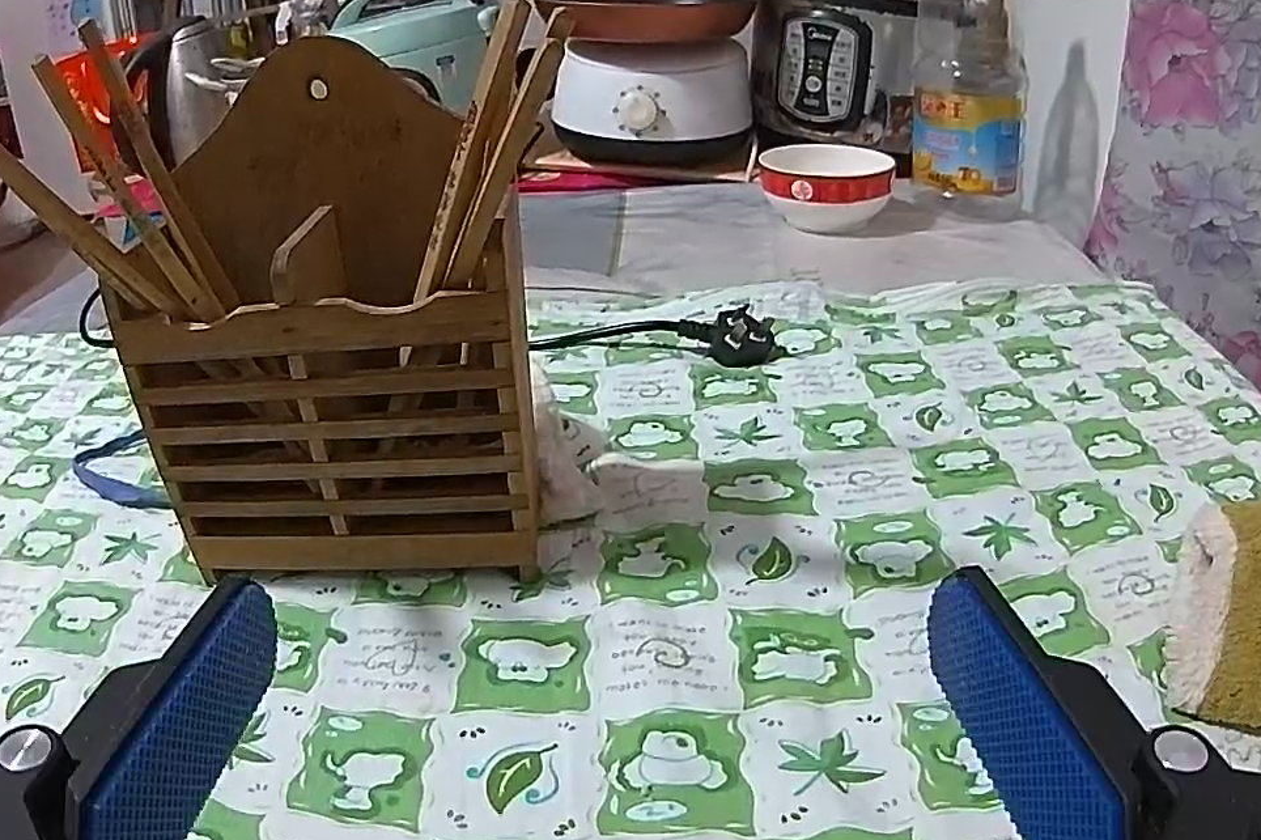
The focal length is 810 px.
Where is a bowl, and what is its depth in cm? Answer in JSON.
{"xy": [823, 190], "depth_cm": 62.5}
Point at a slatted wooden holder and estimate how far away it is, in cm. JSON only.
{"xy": [308, 455], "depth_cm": 27.0}
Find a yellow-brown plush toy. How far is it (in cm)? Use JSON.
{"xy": [1259, 592], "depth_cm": 19.0}
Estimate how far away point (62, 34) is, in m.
1.906
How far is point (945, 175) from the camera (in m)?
0.668
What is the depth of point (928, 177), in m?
0.686
